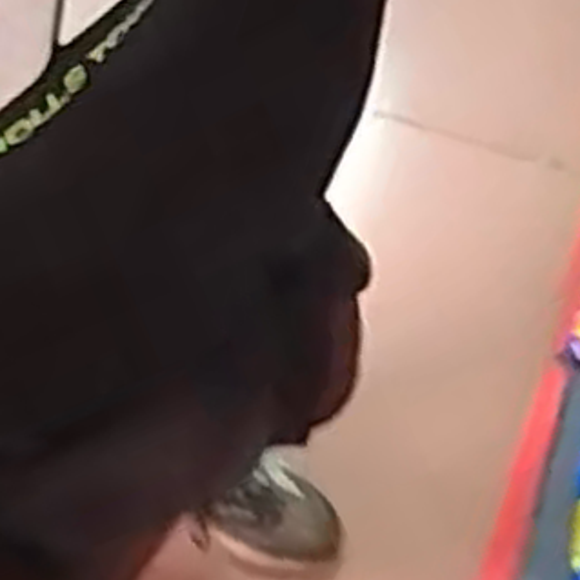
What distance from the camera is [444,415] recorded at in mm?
1385

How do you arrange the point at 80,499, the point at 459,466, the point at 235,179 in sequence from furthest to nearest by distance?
the point at 459,466
the point at 80,499
the point at 235,179

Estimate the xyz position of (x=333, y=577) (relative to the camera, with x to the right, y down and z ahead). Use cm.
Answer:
(4.5, 30.0, 135.9)

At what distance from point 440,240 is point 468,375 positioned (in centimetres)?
15.5

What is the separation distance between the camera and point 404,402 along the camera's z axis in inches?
55.40

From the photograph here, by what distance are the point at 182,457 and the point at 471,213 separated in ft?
2.96

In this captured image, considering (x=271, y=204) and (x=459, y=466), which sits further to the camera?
(x=459, y=466)

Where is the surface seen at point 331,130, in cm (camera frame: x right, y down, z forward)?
(1.5, -5.9, 48.3)

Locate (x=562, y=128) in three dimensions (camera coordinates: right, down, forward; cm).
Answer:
(31.0, -18.4, 149.7)

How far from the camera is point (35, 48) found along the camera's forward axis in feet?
0.95

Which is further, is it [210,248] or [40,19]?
[210,248]

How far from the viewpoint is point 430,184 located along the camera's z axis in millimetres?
1461

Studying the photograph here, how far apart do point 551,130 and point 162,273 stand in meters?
1.12

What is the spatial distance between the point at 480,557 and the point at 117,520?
2.663 ft

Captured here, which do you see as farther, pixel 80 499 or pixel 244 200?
pixel 80 499

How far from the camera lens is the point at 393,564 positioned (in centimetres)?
134.8

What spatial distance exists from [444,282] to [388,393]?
13.5 cm

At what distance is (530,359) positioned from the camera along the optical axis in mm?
1350

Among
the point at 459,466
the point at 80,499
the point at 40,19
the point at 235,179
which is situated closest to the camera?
the point at 40,19

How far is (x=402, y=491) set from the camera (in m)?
1.37

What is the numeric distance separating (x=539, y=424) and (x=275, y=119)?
0.94 m

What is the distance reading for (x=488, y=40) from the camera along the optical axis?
5.092 ft

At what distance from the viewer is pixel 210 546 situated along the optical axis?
139.7cm
